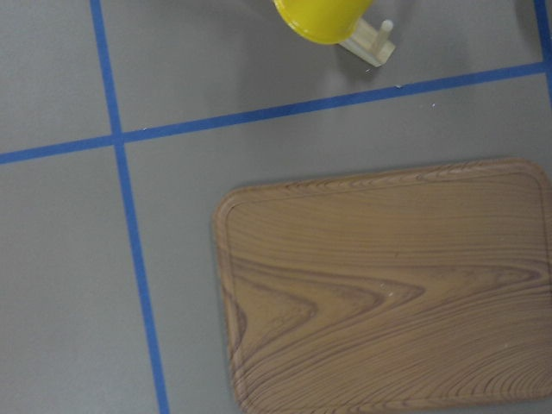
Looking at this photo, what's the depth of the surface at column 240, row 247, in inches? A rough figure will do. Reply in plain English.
From where the picture was taken, the surface at column 240, row 247 is about 14 inches away.
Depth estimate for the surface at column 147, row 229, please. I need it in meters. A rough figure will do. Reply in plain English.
The camera sees the surface at column 147, row 229 at a depth of 0.38 meters.
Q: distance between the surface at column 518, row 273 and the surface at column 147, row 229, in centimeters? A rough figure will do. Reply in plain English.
The segment joining the surface at column 518, row 273 and the surface at column 147, row 229 has a length of 34 centimeters.
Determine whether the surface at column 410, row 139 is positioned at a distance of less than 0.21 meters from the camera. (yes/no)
No.
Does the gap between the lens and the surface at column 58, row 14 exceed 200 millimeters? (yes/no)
Yes.
